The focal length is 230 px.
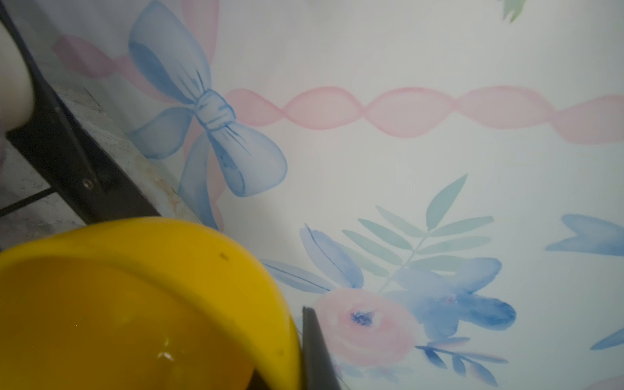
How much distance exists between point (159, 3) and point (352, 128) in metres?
0.15

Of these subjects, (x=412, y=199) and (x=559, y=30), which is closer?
(x=559, y=30)

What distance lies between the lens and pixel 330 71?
146 mm

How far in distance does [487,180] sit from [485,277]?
0.09 metres

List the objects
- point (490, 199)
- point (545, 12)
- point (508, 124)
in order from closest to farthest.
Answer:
point (545, 12), point (508, 124), point (490, 199)

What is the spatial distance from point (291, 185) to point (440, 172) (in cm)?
11.1

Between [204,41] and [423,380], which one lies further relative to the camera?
[423,380]

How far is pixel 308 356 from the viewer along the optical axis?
68 millimetres

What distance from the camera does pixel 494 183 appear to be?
0.17 metres

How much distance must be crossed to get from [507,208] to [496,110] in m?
0.07

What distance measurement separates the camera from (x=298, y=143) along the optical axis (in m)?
0.17

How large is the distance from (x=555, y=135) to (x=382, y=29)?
0.395 ft

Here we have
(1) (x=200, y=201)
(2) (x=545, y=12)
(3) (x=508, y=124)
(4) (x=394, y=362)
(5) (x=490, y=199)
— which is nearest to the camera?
(2) (x=545, y=12)

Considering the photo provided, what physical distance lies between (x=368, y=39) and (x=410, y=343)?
0.966ft

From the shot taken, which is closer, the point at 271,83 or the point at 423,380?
the point at 271,83

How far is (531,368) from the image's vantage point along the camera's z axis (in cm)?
26.2

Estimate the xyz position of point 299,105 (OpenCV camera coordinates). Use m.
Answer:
(-0.010, -0.059, 0.159)

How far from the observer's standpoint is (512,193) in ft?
0.56

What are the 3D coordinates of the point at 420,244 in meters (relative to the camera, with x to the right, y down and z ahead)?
(0.092, 0.039, 0.204)

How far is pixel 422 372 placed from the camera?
0.30 meters

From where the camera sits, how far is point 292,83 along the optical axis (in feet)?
0.50

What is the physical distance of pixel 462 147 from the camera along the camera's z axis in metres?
0.16

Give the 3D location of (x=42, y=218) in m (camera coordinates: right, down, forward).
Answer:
(-0.152, 0.013, 0.114)
